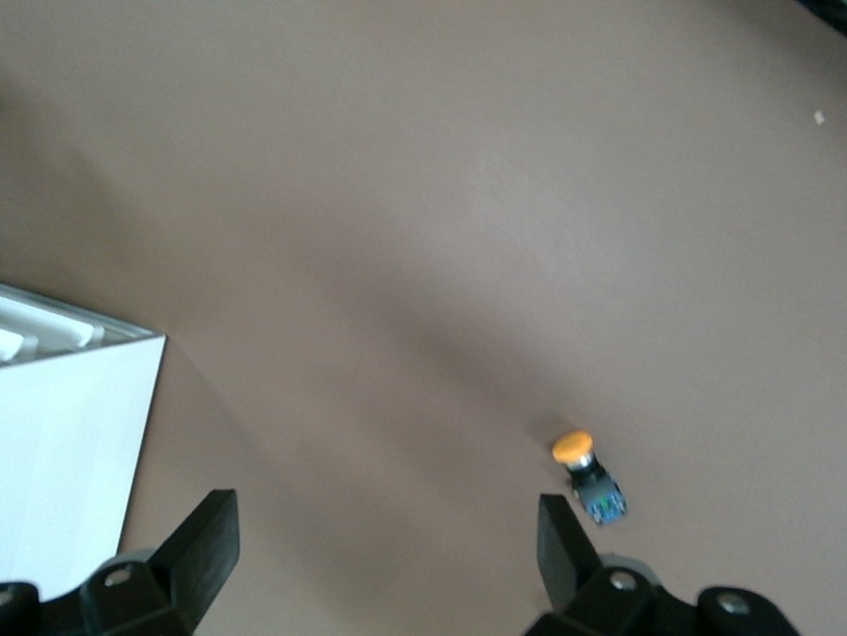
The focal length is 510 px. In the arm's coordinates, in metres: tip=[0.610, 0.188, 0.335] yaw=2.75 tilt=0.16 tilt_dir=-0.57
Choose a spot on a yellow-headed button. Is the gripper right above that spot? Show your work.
Yellow-headed button: at (572, 447)
Spot straight below the gripper: (465, 351)
Error right in the picture ≈ 0.098 m
Error up in the picture ≈ -0.084 m
Picture right, in the arm's axes = (cos(yaw), sin(yaw)) = (cos(2.75), sin(2.75)) = (-0.924, 0.382)
Picture up, in the arm's axes = (-sin(yaw), cos(yaw)) = (-0.382, -0.924)
Move = error right × picture right + error up × picture up = 0.098 × (-0.924, 0.382) + (-0.084) × (-0.382, -0.924) = (-0.058, 0.115) m
Target = tip + move = (0.610, 0.188) + (-0.058, 0.115) = (0.552, 0.303) m
Length of the move = √((-0.058)² + 0.115²) = 0.129 m
Lined up (within 0.02 m)? 0.129 ≥ 0.02, so no
